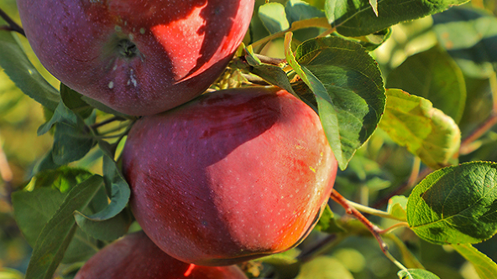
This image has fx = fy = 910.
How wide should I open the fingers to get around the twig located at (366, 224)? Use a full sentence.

The breadth of the twig located at (366, 224) is about 0.003 m.

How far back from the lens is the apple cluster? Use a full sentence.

The range from the camera to the apple cluster is 0.305 m.

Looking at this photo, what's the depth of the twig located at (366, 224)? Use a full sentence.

The depth of the twig located at (366, 224) is 0.338 m.

